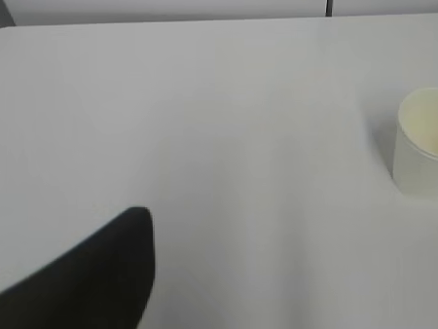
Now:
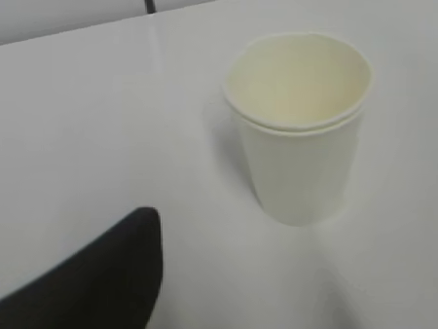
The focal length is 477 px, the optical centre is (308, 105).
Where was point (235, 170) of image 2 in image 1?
[378, 154]
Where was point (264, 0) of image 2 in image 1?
[412, 20]
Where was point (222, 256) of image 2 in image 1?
[367, 206]
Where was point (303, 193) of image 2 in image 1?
[424, 186]
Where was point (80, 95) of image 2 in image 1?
[283, 74]
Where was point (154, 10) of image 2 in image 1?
[330, 11]
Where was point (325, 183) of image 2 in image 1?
out of view
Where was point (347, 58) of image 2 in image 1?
out of view
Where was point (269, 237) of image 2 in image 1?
[395, 203]
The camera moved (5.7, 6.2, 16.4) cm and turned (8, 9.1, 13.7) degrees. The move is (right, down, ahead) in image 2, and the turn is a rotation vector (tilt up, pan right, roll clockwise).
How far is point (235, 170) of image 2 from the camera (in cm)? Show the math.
In image 1: (378, 154)
Lens distortion: small
Corrected for the turn = (378, 154) rotated by (-8, -9.1, -13.7) degrees = (321, 212)
Shift in x = 321 - 235 = 86 px
Pixels from centre = 321 - 308 = 13 px
Depth = (focal length · move right - pixels from centre · move ahead) / shift = (477 · 5.7 - 13 · 16.4) / 86 = (2718.9 - 213.2) / 86 = 2505.7 / 86 = 29.1 cm
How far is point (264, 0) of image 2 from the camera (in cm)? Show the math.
In image 1: (412, 20)
Lens distortion: small
Corrected for the turn = (412, 20) rotated by (-8, -9.1, -13.7) degrees = (320, 75)
Shift in y = 75 - 0 = 75 px
Pixels from centre = 75 - 105 = -30 px
Depth = (focal length · move down - pixels from centre · move ahead) / shift = (477 · 6.2 - (-30) · 16.4) / 75 = (2957.4 - (-492)) / 75 = 3449.4 / 75 = 46.0 cm
